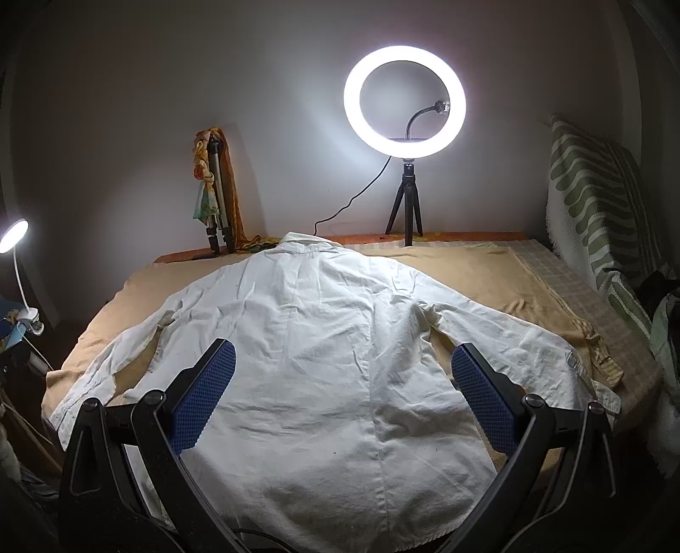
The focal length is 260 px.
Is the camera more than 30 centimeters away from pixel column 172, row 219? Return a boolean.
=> True
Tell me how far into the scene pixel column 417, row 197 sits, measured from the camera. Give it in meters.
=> 0.61 meters
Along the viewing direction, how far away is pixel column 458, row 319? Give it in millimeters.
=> 364 millimeters
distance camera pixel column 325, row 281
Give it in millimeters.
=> 485 millimeters
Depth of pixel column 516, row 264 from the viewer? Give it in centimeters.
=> 50 centimeters
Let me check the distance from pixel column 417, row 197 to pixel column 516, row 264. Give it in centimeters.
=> 29 centimeters
